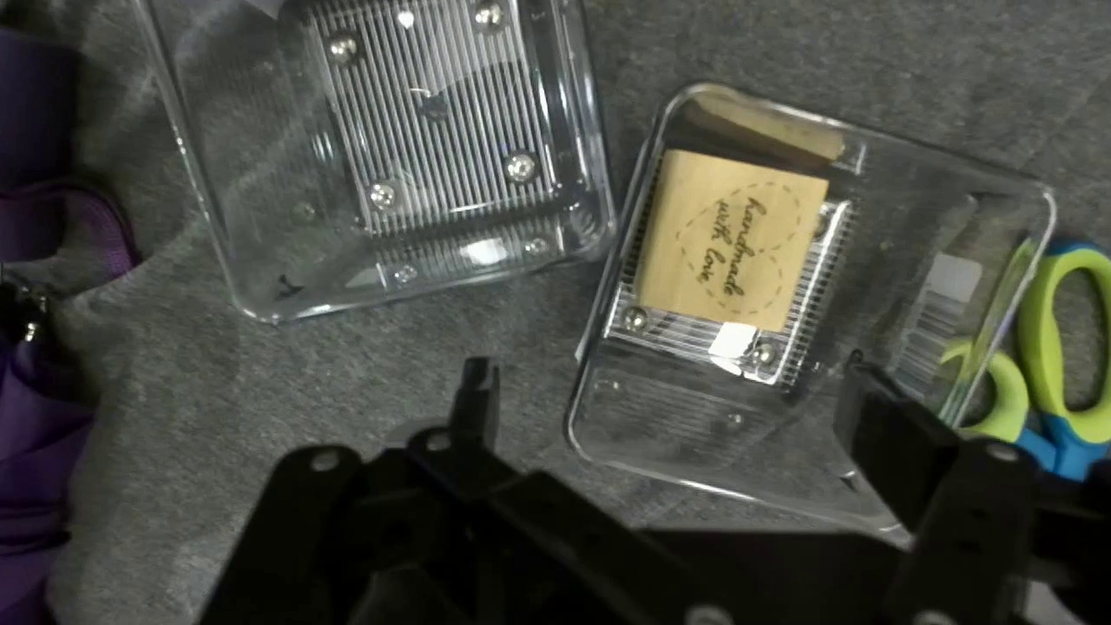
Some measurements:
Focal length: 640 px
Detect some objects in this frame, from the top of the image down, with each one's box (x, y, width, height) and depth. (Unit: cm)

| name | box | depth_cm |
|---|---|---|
| clear plastic container | [135, 0, 480, 322] | 23.2 |
| clear plastic container | [566, 84, 489, 446] | 24.1 |
| wooden stamp block | [636, 150, 192, 182] | 21.3 |
| green and blue scissors | [963, 241, 148, 240] | 25.4 |

